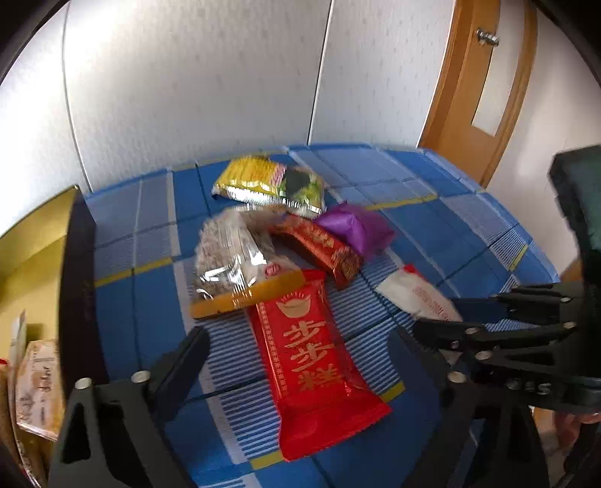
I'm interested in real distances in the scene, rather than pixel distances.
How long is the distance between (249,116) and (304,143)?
12.4 centimetres

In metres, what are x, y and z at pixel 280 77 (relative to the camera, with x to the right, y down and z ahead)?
(-0.029, -0.287, 0.273)

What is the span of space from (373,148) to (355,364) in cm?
38.7

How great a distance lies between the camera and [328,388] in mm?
107

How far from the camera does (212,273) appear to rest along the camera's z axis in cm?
13.7

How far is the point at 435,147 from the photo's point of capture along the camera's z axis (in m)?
0.547

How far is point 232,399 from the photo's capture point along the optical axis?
0.108 metres

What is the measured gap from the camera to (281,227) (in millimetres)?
182

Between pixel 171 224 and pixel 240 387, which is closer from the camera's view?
pixel 240 387

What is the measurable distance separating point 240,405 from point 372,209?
225 millimetres

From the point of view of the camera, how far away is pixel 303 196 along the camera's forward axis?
211 millimetres

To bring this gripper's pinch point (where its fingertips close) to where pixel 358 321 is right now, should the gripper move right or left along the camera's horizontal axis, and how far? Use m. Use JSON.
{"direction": "right", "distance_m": 0.041}

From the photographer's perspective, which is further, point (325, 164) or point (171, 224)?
point (325, 164)

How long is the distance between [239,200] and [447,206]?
11.44 inches

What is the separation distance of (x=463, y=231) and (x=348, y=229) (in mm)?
190

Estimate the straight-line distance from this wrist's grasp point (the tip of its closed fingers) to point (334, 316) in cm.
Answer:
3.3

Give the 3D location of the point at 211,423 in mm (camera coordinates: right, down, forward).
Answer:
(-48, 89, 97)

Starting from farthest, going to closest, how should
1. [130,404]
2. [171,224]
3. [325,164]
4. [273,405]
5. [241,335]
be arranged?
[325,164]
[171,224]
[241,335]
[273,405]
[130,404]

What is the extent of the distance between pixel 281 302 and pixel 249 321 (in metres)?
0.026

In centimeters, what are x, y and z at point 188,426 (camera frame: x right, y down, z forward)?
(-6.1, 9.1, 9.2)

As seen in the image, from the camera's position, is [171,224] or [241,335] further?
[171,224]

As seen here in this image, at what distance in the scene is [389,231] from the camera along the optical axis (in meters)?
0.192

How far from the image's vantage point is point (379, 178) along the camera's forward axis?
0.976ft

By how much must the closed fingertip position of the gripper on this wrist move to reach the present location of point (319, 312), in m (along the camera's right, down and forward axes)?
(0.012, -0.004, 0.006)

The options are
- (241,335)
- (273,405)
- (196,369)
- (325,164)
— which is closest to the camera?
(196,369)

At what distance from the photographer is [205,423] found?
0.096 metres

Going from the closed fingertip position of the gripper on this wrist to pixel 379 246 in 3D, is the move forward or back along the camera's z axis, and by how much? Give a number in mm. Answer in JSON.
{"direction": "forward", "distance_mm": 48}
